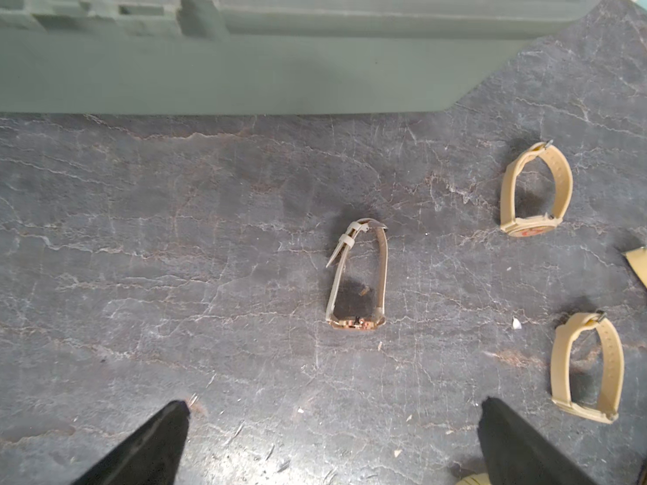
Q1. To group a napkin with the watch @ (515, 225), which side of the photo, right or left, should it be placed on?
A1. right

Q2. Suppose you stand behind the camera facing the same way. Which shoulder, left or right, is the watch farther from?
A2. left

